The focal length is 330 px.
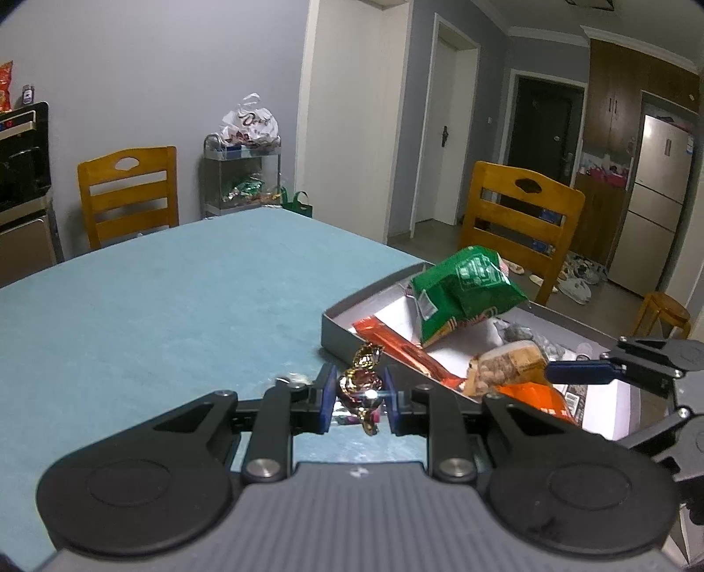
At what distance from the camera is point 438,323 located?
0.318 metres

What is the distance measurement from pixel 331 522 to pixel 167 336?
0.330m

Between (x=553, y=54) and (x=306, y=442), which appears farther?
(x=553, y=54)

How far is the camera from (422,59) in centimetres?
209.8

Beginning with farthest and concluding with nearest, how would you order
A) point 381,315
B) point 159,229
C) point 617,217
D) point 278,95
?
point 617,217, point 278,95, point 159,229, point 381,315

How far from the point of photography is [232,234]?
1.910ft

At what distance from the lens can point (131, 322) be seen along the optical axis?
0.318 m

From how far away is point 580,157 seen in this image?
271.8 centimetres

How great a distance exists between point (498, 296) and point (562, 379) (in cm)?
11.6

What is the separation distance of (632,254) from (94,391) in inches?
146.88

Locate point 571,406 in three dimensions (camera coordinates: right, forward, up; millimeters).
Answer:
(214, 250, -118)

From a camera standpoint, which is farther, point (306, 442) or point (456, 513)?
point (306, 442)

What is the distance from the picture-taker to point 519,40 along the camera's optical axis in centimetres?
277.0

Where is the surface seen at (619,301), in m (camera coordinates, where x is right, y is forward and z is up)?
(2.441, 2.239, -0.141)

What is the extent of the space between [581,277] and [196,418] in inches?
127.61

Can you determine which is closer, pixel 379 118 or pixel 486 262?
pixel 486 262

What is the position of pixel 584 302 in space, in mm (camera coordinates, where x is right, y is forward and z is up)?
(1812, 2091, -124)

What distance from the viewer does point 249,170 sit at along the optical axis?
150.5cm

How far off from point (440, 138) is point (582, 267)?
195.2 cm

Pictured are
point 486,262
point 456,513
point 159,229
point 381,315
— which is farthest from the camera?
point 159,229

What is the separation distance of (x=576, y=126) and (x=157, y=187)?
3.998 meters

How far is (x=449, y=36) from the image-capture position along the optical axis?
2326mm

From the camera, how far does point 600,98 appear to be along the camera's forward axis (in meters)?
2.279
